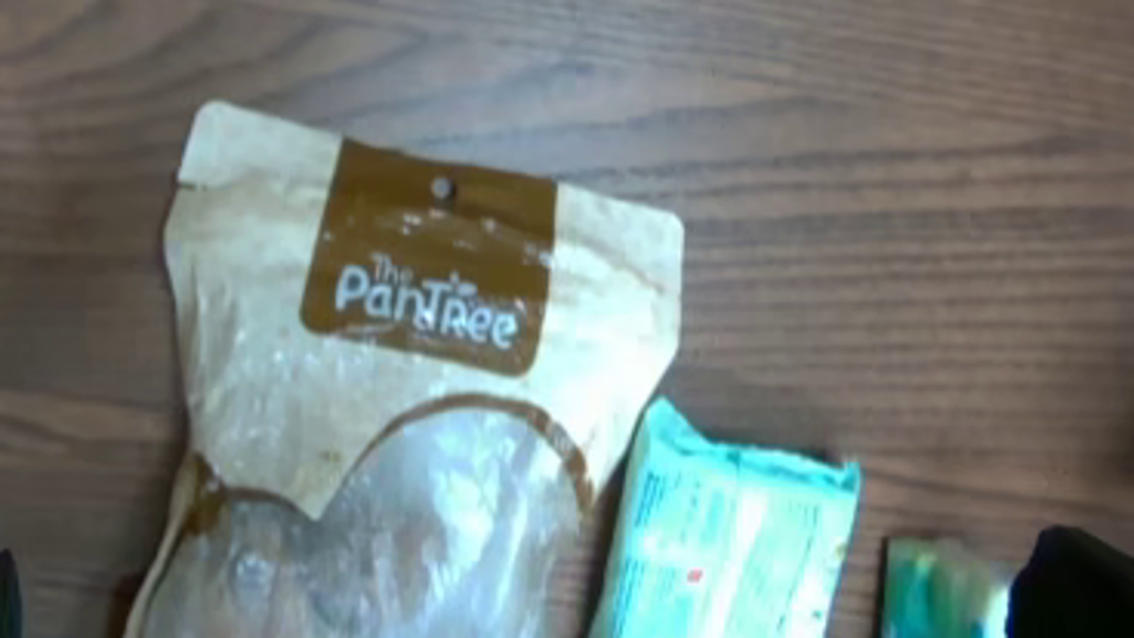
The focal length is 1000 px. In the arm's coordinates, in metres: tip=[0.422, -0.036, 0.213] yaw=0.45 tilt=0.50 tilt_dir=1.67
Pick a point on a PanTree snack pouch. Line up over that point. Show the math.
PanTree snack pouch: at (426, 303)
Spot straight below the gripper: (353, 358)
Offset right in the picture: about 0.021 m
Offset up in the picture: about 0.015 m
Picture right, in the arm's axes = (cos(yaw), sin(yaw)) = (cos(0.45), sin(0.45)) = (0.900, 0.435)
Picture up, in the arm's axes = (-sin(yaw), cos(yaw)) = (-0.435, 0.900)
Move = offset right * picture right + offset up * picture up = 0.021 * (0.900, 0.435) + 0.015 * (-0.435, 0.900) = (0.012, 0.023) m
New position = tip + move = (0.422, -0.036) + (0.012, 0.023) = (0.434, -0.013) m
Distance to move = sqrt(0.012^2 + 0.023^2) = 0.026 m
Lined up already (within 0.02 m)? 0.026 >= 0.02, so no
